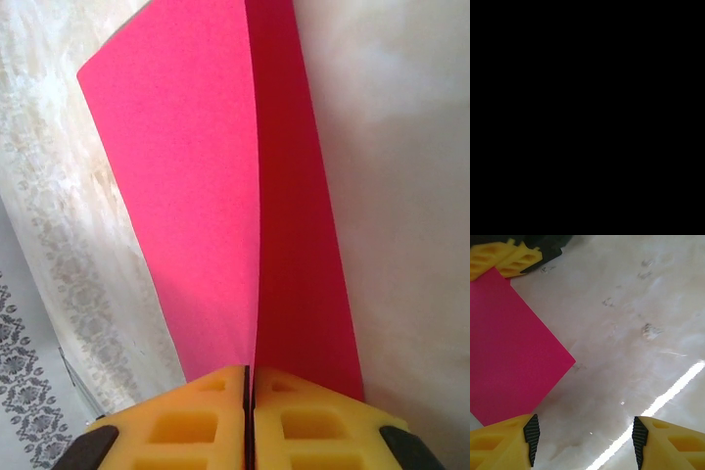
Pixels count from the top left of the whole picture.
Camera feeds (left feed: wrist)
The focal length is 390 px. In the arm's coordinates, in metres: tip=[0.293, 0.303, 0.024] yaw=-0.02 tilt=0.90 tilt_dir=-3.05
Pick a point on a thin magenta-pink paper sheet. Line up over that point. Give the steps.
Thin magenta-pink paper sheet: at (195, 196)
Going straight down, the gripper lands at: (290, 358)
Gap right in the image: about -0.033 m
Gap up in the image: about 0.036 m
Image right, in the arm's axes = (cos(yaw), sin(yaw)) = (cos(-0.02), sin(-0.02)) = (1.000, -0.020)
Image up, in the arm's axes = (-sin(yaw), cos(yaw)) = (0.020, 1.000)
Move = gap right * image right + gap up * image up = -0.033 * (1.000, -0.020) + 0.036 * (0.020, 1.000) = (-0.032, 0.037) m
Target = tip + move = (0.293, 0.303) + (-0.032, 0.037) = (0.261, 0.340) m
Length of the move = sqrt((-0.032)^2 + 0.037^2) = 0.049 m
Lined up before moving (within 0.02 m)? 0.049 >= 0.02, so no
